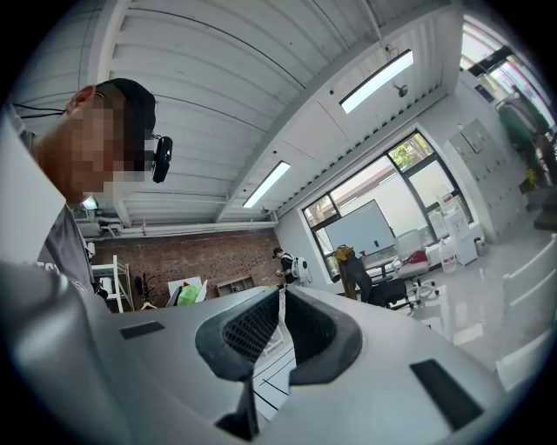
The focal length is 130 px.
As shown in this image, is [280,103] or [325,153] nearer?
[280,103]

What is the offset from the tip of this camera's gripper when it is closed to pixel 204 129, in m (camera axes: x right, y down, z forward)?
(-0.849, -1.125, 1.074)

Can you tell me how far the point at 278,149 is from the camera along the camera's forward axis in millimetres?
1875

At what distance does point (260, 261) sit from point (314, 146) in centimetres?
302.2

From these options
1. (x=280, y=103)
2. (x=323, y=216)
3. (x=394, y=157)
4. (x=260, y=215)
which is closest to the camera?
(x=280, y=103)

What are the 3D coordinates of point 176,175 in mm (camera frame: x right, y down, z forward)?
(-1509, -706, 1566)

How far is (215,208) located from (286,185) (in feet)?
5.567

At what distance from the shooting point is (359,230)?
2.277 meters

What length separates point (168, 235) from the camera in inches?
83.82

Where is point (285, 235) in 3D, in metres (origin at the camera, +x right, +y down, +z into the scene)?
(0.194, 0.368, 4.077)

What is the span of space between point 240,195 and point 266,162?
95.7 cm

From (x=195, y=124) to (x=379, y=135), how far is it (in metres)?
3.153

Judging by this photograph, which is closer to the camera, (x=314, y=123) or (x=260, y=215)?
(x=314, y=123)

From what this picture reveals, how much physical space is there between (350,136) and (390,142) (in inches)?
37.75

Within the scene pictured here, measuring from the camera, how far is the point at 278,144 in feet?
5.902

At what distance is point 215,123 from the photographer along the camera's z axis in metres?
1.185

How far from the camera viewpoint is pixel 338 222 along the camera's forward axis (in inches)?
101.63

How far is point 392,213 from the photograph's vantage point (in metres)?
2.290

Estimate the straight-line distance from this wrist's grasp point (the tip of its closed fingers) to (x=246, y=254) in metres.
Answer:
3.437

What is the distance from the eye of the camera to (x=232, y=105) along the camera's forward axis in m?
1.068

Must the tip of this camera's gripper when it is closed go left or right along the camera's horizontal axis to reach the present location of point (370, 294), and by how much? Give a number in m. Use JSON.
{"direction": "right", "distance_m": 1.217}

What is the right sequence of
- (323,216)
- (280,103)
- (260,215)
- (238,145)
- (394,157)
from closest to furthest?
(280,103)
(238,145)
(394,157)
(323,216)
(260,215)

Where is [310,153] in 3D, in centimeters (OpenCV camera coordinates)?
(55.7, -127.8, 219.8)

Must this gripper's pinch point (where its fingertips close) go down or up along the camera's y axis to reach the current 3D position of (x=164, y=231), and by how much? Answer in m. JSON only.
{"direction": "down", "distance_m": 0.104}

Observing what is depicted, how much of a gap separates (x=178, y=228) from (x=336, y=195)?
11.979 ft

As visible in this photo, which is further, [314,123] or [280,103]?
[314,123]

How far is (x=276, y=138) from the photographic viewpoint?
1.466 meters
